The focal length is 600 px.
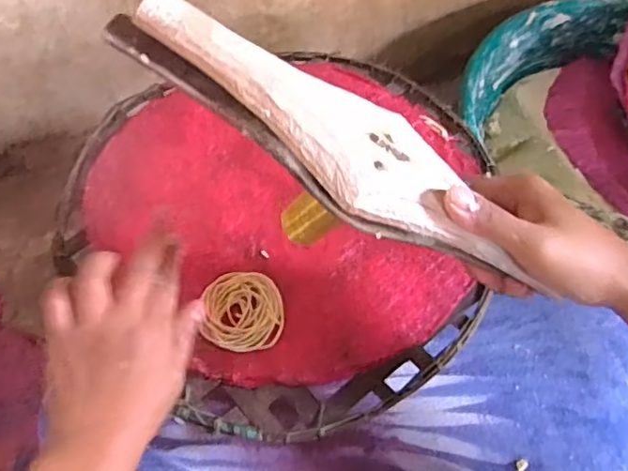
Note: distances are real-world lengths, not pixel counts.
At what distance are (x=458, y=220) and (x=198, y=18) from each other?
17.8cm

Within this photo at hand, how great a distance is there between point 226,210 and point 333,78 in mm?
199

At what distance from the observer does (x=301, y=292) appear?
517mm

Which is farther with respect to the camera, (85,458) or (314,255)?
(314,255)

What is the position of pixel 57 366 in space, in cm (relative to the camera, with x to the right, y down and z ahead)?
(-16.2, 8.3, 39.3)

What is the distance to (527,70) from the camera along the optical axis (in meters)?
0.910

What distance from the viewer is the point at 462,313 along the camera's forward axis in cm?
50.9

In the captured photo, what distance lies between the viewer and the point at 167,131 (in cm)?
60.8

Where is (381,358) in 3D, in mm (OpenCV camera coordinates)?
(55, 100, 487)

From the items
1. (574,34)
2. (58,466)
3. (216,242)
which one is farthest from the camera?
(574,34)

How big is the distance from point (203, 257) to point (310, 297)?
0.340 ft

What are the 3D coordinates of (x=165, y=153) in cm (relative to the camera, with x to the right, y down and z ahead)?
(-14.3, -8.0, 59.6)

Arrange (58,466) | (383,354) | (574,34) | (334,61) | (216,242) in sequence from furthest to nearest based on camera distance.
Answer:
(574,34) → (334,61) → (216,242) → (383,354) → (58,466)

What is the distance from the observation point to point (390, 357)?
1.599ft

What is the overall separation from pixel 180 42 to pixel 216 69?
22mm

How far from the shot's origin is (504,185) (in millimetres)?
375

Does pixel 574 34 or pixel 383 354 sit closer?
pixel 383 354

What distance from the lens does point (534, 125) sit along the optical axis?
33.19 inches

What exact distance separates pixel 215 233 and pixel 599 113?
57.8 centimetres

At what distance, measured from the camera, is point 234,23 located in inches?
32.27

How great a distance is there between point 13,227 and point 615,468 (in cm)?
81.4

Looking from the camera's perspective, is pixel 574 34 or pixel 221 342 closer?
pixel 221 342

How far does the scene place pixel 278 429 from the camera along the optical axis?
47.3cm
